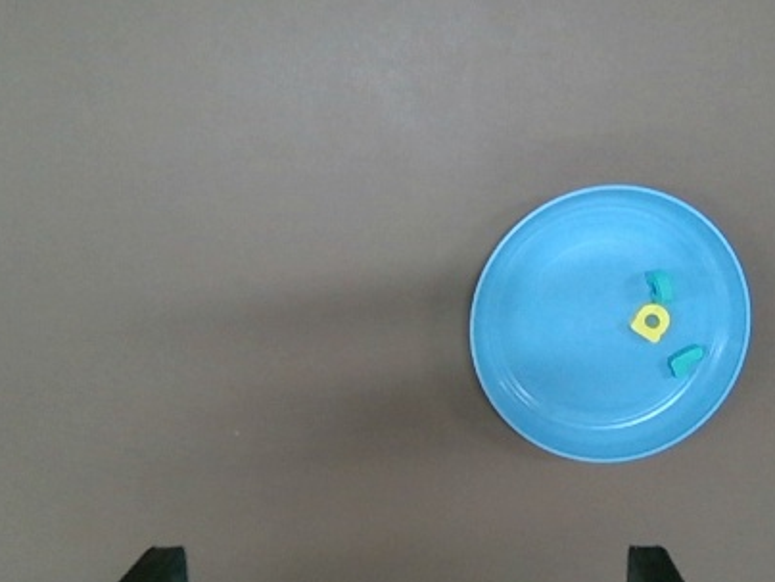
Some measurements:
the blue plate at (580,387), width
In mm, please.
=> 197 millimetres
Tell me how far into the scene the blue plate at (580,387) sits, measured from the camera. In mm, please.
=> 540 millimetres
